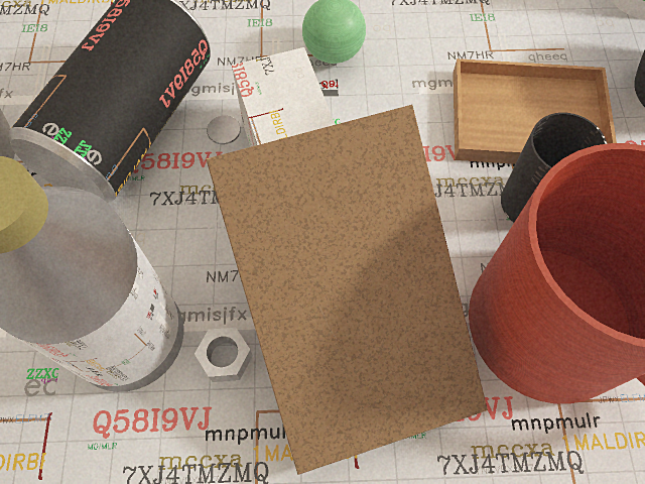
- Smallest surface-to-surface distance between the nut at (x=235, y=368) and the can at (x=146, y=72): 10 centimetres
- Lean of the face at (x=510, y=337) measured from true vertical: 0°
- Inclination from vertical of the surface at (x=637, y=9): 0°
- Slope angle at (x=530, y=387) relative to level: 90°
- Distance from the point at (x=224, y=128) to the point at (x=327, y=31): 9 centimetres
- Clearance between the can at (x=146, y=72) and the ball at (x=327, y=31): 6 centimetres
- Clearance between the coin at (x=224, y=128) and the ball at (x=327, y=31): 7 centimetres
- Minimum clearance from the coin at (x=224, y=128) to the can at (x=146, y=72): 2 centimetres
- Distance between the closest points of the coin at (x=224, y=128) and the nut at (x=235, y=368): 13 centimetres
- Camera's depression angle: 65°
